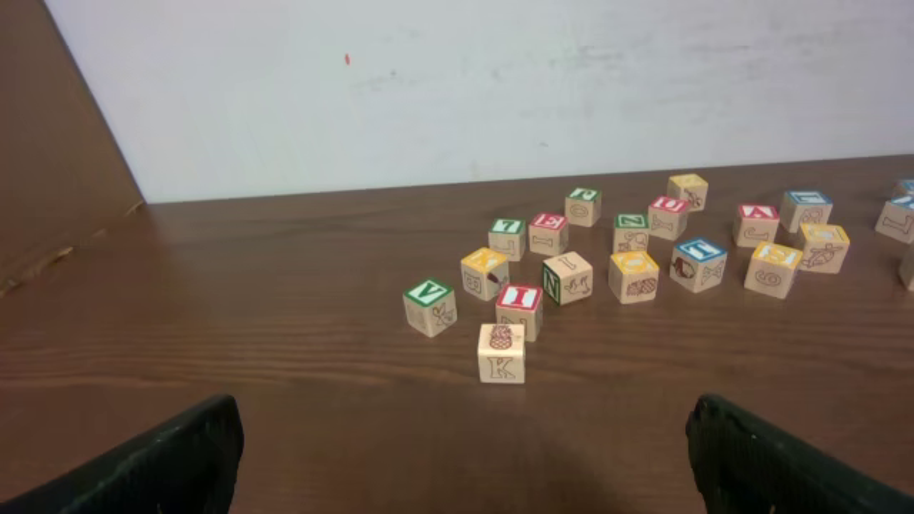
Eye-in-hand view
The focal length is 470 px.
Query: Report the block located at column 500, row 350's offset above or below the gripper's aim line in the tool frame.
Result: 11.5 centimeters down
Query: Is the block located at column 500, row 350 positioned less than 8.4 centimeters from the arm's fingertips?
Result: no
